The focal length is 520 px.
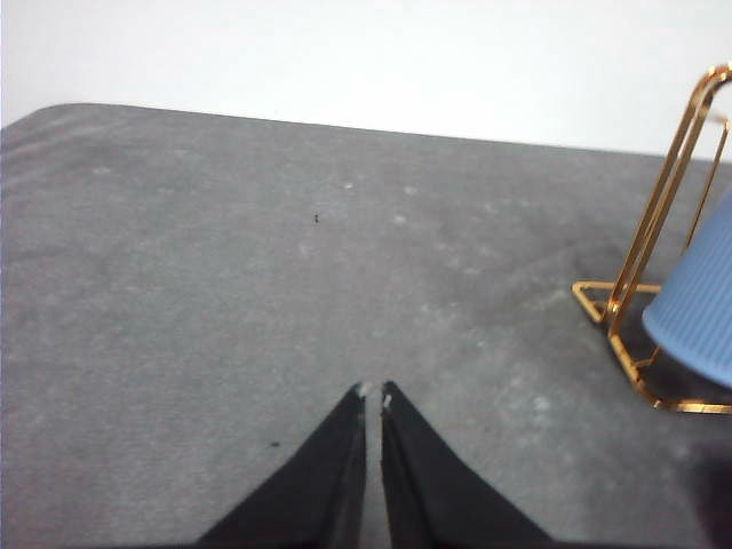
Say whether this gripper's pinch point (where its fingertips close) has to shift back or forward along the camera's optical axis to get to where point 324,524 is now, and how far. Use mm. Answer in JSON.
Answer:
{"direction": "back", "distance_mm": 49}

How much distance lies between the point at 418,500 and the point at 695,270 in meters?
0.258

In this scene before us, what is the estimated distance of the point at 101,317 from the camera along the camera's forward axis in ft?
1.048

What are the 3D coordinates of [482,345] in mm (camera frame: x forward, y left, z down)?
(337, -70, 46)

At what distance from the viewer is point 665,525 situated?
24.3 cm

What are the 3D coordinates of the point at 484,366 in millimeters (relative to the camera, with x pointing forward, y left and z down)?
(321, -68, 57)

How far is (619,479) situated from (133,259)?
338mm

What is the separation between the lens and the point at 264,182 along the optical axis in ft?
1.688

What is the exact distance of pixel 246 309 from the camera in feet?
1.123

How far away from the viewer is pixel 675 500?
255 mm

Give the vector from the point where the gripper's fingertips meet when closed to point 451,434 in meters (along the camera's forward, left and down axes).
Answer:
(0.150, -0.039, 0.054)

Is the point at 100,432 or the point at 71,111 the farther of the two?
the point at 71,111

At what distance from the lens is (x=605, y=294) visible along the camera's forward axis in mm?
406

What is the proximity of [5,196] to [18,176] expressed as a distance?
0.039 meters

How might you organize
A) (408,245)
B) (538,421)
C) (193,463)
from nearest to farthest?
(193,463), (538,421), (408,245)

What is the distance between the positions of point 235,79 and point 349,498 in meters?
0.655

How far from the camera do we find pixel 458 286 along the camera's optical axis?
1.294 ft

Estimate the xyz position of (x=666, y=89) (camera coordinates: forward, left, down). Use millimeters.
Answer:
(677, -378, -241)

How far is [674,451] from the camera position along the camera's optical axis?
281 mm

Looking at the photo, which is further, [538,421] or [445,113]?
[445,113]

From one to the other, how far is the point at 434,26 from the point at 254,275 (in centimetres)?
42.4

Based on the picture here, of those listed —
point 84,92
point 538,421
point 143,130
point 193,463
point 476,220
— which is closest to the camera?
point 193,463

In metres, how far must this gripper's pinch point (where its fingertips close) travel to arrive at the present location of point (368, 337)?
0.208

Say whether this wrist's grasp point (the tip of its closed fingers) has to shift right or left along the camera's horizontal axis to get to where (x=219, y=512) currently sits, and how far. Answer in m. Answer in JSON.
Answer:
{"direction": "left", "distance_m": 0.068}

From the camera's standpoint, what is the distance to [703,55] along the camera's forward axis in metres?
0.653

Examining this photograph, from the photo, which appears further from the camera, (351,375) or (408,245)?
(408,245)

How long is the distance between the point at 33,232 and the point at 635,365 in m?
0.434
